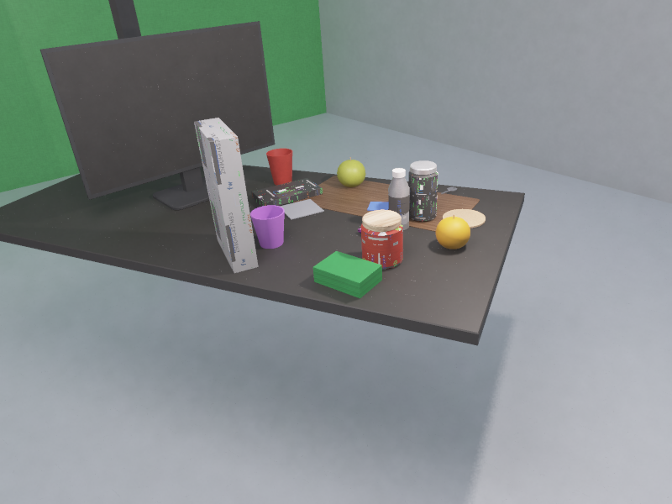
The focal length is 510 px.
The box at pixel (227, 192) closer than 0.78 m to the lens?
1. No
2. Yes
1. No
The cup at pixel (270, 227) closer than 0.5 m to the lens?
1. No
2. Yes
1. No
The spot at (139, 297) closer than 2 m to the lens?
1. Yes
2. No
2. No
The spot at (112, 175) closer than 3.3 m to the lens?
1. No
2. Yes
2. Yes
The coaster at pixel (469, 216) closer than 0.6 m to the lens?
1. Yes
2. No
2. No
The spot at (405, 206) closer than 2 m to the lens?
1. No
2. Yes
2. Yes
